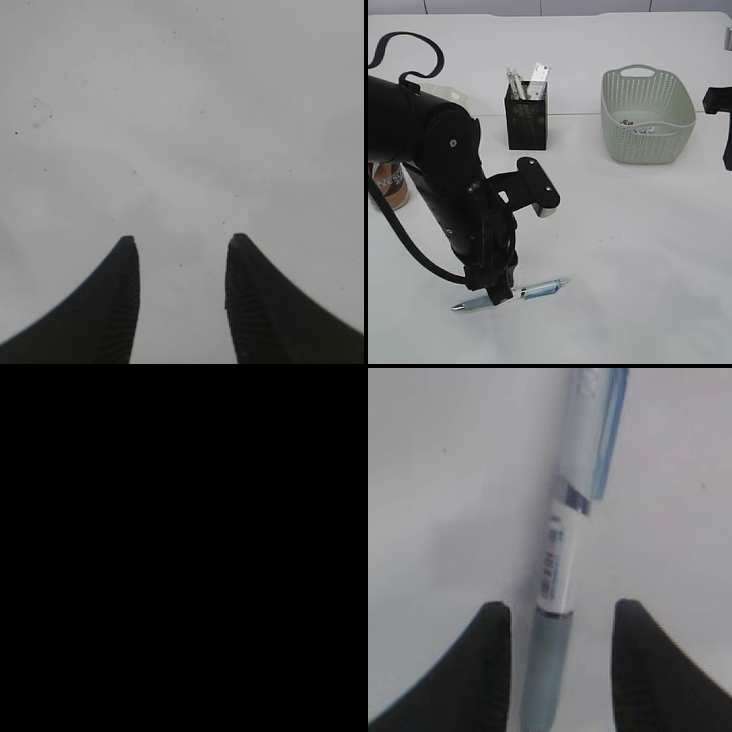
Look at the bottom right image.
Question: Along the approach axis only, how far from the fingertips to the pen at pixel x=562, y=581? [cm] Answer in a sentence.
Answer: For the fingertips to be even with the pen at pixel x=562, y=581, the arm must advance 3.6 cm.

